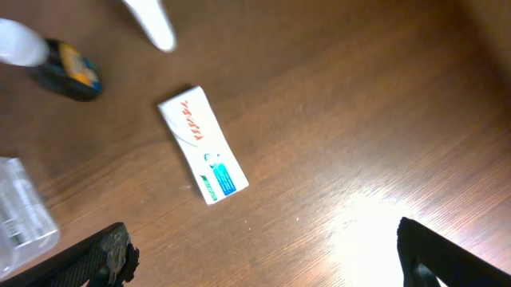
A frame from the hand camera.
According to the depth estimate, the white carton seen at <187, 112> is eleven inches from the camera.
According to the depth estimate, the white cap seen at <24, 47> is eight inches from the camera.
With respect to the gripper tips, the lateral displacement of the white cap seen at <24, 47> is seven inches left.
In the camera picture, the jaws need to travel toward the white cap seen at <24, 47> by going up.
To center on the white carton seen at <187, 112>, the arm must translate left.
